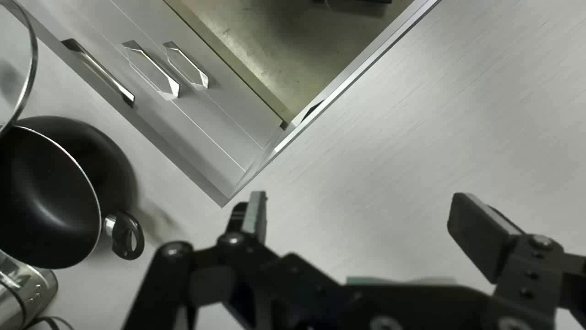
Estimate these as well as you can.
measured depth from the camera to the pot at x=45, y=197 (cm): 60.3
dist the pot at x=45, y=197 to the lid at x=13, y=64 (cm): 22.9
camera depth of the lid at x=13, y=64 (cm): 55.3
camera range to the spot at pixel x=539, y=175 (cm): 51.2
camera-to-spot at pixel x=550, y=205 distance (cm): 52.6
